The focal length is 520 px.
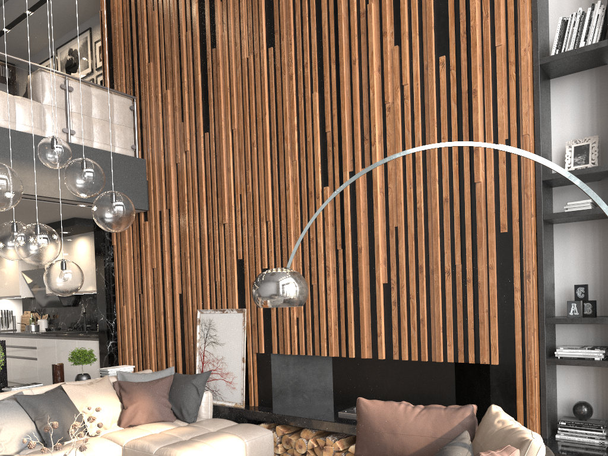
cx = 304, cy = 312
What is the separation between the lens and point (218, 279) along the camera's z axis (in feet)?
18.1

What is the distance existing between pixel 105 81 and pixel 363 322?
15.6 ft

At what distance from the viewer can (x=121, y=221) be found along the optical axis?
9.73 ft

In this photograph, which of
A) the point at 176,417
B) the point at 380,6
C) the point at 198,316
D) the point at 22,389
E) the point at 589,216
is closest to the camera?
the point at 589,216

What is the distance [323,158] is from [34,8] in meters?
5.62

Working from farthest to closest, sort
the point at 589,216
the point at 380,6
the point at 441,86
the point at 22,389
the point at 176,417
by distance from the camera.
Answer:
the point at 176,417
the point at 22,389
the point at 380,6
the point at 441,86
the point at 589,216

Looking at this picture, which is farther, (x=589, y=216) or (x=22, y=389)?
(x=22, y=389)

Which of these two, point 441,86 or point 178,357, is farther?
point 178,357

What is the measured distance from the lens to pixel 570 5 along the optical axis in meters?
3.84

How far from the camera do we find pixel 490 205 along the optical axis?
3753 mm

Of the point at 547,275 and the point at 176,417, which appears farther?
the point at 176,417

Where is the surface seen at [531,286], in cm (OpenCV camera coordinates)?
(159, -18, 364)

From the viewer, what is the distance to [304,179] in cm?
477

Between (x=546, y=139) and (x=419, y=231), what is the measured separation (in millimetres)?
1116

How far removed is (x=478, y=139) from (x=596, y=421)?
86.4 inches

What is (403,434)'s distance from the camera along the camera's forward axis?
308 cm

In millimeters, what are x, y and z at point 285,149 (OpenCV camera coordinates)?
(-170, -1528, 4865)

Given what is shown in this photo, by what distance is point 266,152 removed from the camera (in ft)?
16.4

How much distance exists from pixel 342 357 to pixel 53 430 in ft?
8.72

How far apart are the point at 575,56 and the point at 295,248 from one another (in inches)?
96.9

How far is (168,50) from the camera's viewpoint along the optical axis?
5851 mm

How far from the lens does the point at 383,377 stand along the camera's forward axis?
4886mm

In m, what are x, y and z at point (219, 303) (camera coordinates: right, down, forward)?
(-0.89, -0.10, 5.52)
